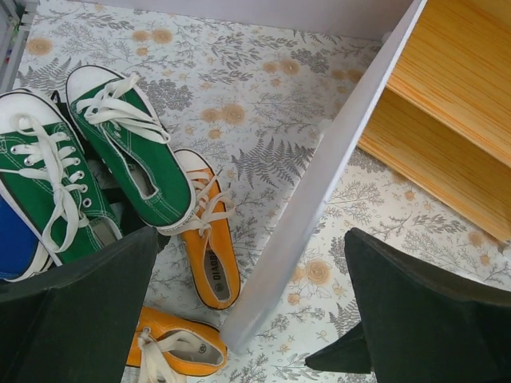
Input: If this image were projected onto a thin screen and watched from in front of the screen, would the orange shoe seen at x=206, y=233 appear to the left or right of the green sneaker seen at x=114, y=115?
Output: right
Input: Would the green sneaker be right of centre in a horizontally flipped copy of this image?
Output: yes
